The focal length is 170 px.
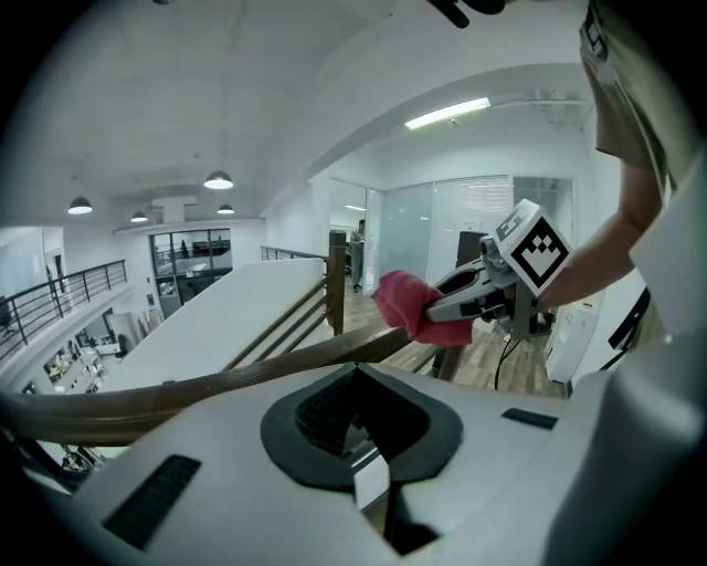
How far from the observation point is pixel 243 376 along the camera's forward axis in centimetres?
19.3

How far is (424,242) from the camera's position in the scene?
3.079 m

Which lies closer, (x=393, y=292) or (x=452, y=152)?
(x=393, y=292)

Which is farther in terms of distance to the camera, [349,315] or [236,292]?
[349,315]

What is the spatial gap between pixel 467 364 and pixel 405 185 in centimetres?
335.8

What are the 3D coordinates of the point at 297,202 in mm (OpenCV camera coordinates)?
(-1236, -1666, 3192)

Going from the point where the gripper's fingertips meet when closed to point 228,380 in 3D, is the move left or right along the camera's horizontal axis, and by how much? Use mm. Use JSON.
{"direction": "left", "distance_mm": 187}

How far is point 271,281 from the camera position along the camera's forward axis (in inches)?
63.62

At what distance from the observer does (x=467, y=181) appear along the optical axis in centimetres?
224.0

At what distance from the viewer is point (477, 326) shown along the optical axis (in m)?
2.405

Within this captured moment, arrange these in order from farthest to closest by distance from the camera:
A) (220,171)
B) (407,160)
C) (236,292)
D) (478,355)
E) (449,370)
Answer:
1. (407,160)
2. (220,171)
3. (478,355)
4. (236,292)
5. (449,370)

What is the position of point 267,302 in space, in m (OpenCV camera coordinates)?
(-0.932, 0.204, 1.627)

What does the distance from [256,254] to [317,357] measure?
8017 millimetres

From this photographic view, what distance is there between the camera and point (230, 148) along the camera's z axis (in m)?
2.649

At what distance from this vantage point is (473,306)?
18.0 cm

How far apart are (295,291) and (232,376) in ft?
5.529

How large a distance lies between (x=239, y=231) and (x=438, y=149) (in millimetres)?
7498

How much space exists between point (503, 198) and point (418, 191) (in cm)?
156.9

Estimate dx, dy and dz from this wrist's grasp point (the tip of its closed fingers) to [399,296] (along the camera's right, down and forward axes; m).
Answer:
(0.051, -0.034, 0.119)

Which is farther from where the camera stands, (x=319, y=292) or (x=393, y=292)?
(x=319, y=292)

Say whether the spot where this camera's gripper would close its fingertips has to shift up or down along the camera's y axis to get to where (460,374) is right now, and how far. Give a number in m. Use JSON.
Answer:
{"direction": "down", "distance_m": 0.924}

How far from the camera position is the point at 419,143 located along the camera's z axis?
8.611ft

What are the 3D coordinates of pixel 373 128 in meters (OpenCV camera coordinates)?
(0.145, -1.341, 1.152)

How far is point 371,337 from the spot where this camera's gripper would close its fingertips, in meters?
0.217

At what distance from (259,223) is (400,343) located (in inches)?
316.00

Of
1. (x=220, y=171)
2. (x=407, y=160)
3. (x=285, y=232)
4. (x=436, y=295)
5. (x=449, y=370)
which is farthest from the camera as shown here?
(x=285, y=232)

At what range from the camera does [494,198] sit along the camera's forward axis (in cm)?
199.2
